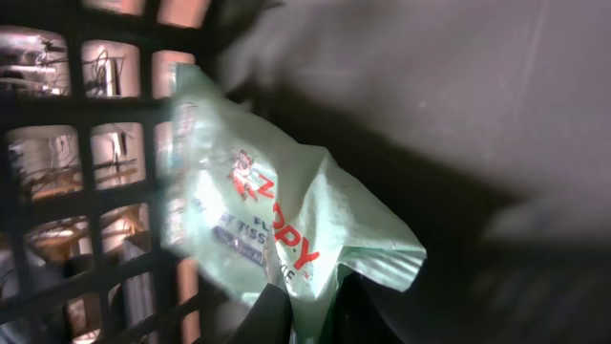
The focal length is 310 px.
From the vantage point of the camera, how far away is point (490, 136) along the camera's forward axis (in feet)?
0.279

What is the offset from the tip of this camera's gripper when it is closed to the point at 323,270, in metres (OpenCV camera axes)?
(0.005, -0.010, -0.022)

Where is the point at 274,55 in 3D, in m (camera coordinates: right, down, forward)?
(-0.013, -0.047, 0.124)

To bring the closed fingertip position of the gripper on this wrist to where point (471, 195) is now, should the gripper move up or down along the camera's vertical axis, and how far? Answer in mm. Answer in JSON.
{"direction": "up", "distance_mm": 27}

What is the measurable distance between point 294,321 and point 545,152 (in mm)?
76

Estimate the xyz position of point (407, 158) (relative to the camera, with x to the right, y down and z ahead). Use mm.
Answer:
(32, -5, 101)

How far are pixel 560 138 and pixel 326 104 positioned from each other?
7.0cm

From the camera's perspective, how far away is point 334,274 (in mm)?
73

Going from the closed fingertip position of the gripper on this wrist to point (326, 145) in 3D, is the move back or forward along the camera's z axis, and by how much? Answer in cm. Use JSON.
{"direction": "forward", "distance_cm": 2.2}

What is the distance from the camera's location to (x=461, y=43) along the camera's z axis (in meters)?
0.084

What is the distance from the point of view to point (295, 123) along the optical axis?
124mm

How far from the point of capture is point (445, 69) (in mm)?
88

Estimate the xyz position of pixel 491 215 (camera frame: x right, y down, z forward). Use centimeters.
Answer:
(5.3, 1.2, 8.9)

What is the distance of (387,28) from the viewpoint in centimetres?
9.6

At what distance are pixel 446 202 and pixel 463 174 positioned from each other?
1.0cm

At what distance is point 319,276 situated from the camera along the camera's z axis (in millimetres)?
73

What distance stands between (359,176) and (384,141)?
0.016 metres

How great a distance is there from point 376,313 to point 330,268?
0.045 ft

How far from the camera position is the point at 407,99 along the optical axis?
0.096 meters

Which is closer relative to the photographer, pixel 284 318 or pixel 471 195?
pixel 284 318

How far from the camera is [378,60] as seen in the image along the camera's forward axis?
10.0 cm

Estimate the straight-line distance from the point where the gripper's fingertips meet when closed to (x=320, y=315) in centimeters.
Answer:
2.4

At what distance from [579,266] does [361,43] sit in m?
0.088

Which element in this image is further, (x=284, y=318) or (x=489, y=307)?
(x=489, y=307)

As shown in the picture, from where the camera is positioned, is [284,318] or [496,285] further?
[496,285]
